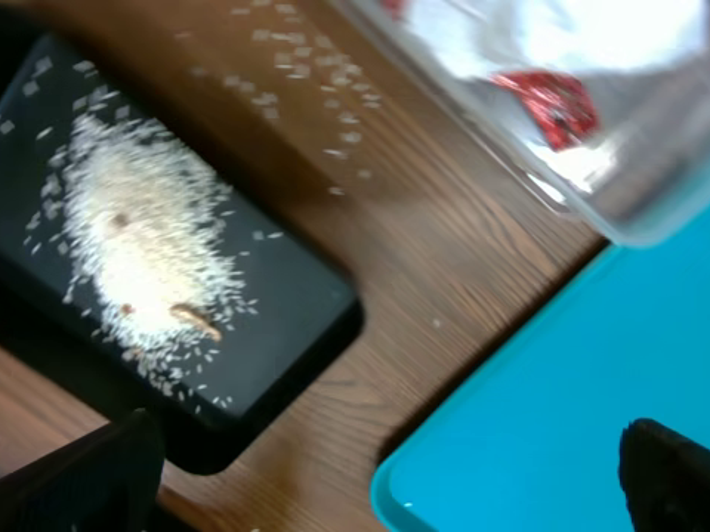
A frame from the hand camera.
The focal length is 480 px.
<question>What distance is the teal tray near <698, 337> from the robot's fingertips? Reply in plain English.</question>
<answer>33.1 centimetres, roughly.</answer>
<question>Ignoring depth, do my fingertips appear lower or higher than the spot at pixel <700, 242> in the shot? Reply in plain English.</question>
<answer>The fingertips are lower in the shot.</answer>
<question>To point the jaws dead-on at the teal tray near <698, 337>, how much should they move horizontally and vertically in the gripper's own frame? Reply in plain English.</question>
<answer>The gripper should go 21.9 centimetres to the right and 12.4 centimetres down.</answer>
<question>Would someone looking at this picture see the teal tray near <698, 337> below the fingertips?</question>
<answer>No.</answer>
